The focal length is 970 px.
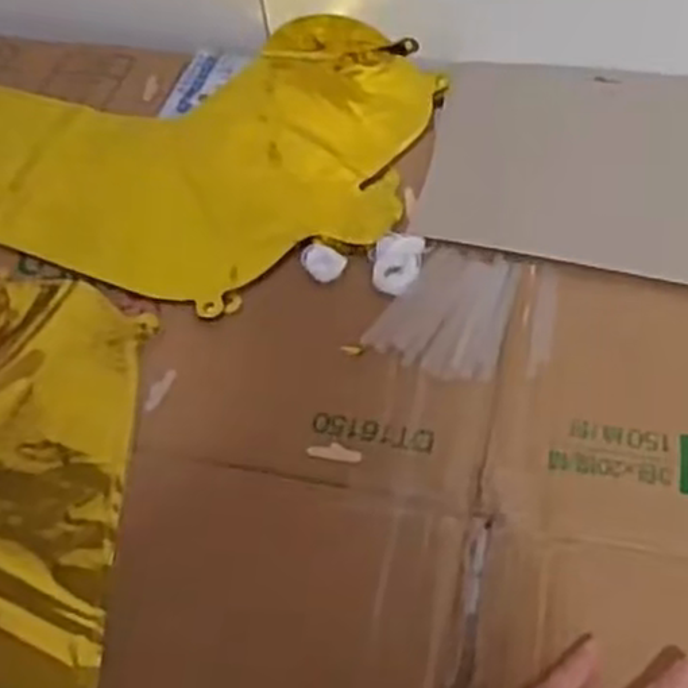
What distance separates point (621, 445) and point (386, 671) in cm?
16.1

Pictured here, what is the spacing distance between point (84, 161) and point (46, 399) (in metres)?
0.182

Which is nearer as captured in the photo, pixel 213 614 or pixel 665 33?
pixel 213 614

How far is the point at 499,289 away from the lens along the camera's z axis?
1.801ft

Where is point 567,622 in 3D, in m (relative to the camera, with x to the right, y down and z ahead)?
(0.101, 0.125, 0.448)

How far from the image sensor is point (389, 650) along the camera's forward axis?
44.8 centimetres

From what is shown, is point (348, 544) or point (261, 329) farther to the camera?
point (261, 329)

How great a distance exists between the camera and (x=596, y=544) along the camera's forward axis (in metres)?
0.465

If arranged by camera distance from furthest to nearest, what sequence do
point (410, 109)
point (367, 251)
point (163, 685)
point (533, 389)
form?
point (410, 109) → point (367, 251) → point (533, 389) → point (163, 685)

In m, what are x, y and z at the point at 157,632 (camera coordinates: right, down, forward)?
(-0.084, 0.130, 0.456)

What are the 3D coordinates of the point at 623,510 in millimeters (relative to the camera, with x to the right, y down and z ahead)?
(136, 80, 474)

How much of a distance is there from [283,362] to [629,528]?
0.656 feet

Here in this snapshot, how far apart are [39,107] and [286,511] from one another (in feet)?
1.191

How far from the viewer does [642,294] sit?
21.28 inches

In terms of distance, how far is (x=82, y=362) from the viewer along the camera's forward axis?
21.62 inches

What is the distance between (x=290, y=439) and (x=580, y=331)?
0.168m

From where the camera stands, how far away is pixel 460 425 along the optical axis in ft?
1.665

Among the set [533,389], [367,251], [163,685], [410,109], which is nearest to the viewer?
[163,685]

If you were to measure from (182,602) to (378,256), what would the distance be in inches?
8.73

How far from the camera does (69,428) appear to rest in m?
0.526

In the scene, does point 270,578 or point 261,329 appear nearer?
point 270,578

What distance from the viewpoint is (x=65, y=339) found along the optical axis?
0.562 meters

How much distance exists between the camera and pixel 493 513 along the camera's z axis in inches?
18.86
